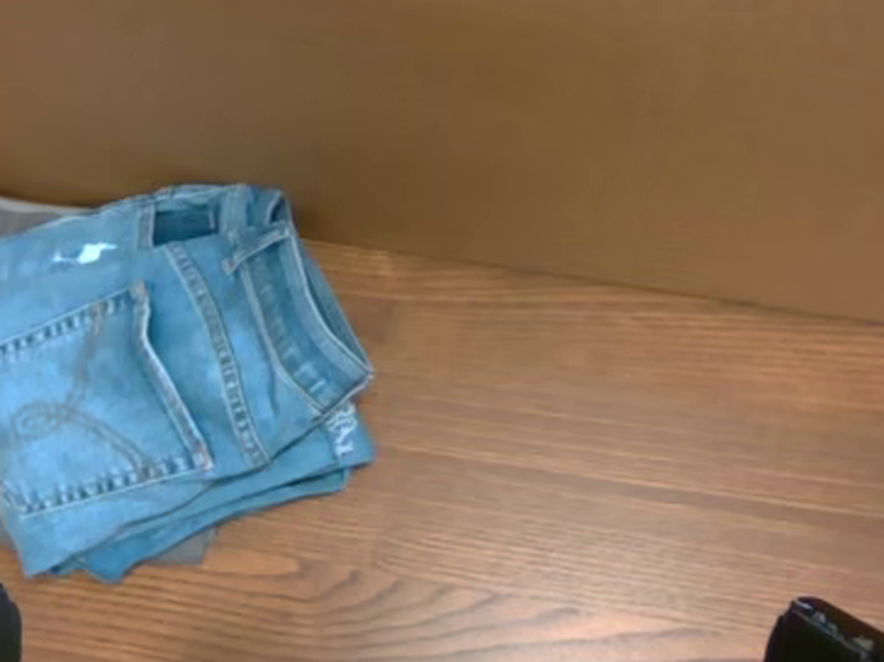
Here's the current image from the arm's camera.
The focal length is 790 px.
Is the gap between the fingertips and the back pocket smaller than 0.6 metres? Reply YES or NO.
YES
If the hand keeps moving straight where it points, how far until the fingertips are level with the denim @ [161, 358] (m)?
0.372 metres
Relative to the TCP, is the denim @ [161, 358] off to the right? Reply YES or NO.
NO
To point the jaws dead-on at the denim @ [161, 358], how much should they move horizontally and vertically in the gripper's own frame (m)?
left: 0.151 metres; down: 0.153 metres
